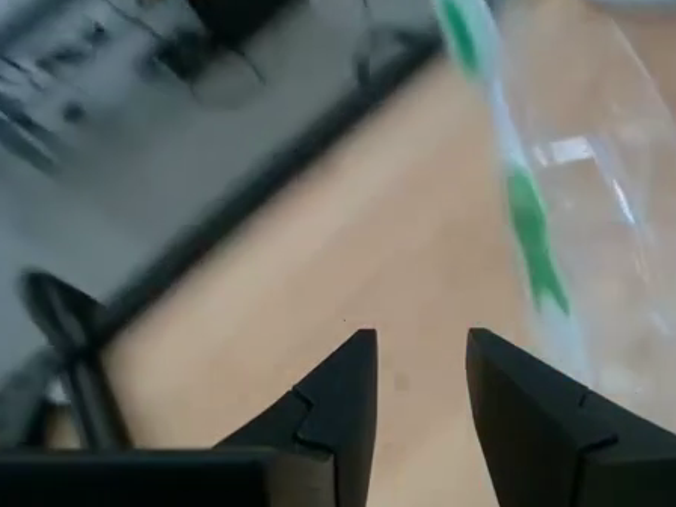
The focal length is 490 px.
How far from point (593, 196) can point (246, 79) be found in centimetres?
205.7

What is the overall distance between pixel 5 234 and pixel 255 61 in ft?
4.417

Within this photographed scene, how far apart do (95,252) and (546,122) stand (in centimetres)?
191.7

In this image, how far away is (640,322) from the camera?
22.3cm

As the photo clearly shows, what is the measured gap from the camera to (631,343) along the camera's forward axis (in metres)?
0.220

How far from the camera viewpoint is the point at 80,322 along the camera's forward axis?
35.3 cm

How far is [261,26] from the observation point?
2.258 m

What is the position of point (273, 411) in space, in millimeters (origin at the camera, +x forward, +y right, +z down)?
(69, -9, 22)

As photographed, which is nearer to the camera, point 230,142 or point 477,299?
point 477,299

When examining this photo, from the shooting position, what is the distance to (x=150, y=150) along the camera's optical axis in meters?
2.130

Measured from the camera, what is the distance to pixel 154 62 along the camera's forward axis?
8.386 feet

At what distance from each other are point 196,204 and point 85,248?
510 mm

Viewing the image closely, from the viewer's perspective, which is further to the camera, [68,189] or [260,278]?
[68,189]

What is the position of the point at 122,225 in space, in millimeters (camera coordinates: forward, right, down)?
(1928, -817, -106)

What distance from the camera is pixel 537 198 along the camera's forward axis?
0.282 m

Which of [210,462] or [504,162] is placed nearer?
[210,462]

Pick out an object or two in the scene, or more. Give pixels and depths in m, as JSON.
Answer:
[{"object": "green brush", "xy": [513, 195], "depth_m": 0.289}]

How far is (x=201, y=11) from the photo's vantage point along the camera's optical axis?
212.0 cm
